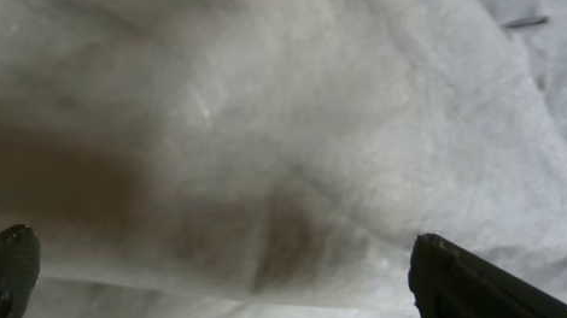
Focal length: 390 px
Along the gripper's pointing direction, would the grey cloth at x=226, y=109 lie beyond a 100 millimeters advance? (yes/no)
Answer:
no
